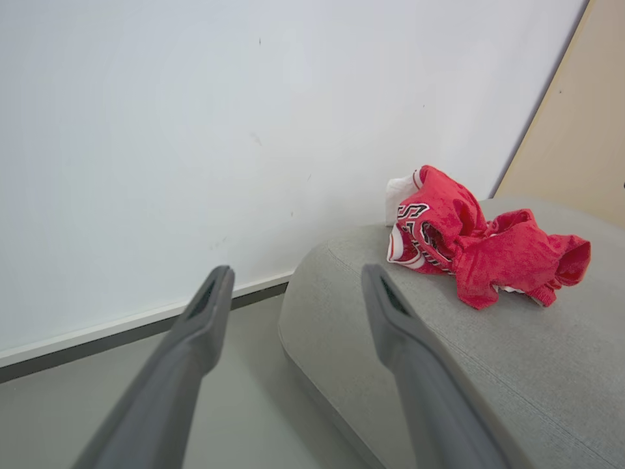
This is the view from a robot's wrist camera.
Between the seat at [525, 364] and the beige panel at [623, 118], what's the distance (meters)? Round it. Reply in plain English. I'd say 1.22 metres.
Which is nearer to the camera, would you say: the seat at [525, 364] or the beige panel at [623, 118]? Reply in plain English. The seat sits closer.
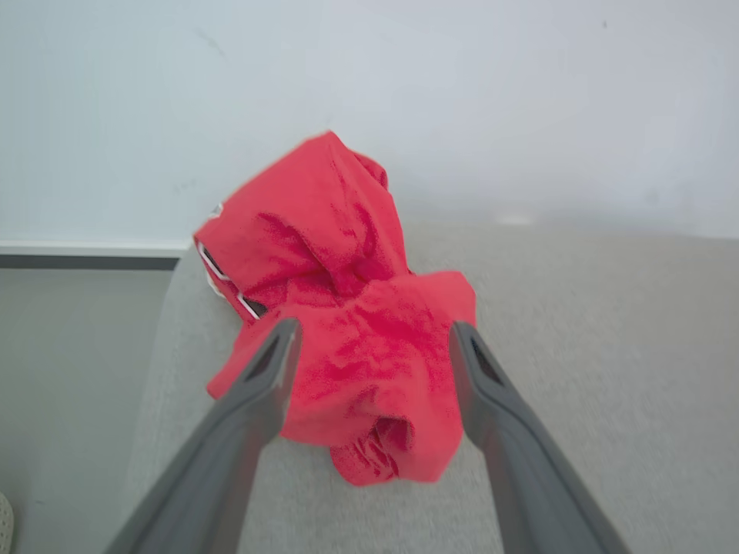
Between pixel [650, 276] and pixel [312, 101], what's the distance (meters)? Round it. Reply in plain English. I'd say 0.48 metres.
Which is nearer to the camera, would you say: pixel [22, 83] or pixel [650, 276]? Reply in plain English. Pixel [650, 276] sits closer.
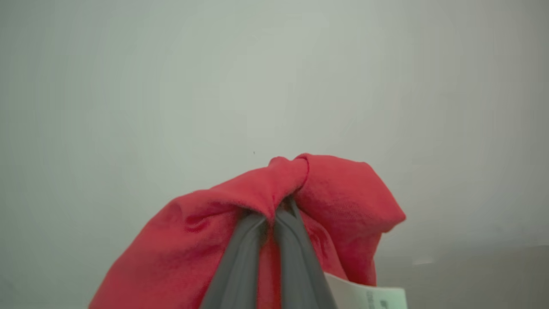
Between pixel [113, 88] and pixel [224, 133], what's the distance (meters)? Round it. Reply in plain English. I'd say 0.34 metres.
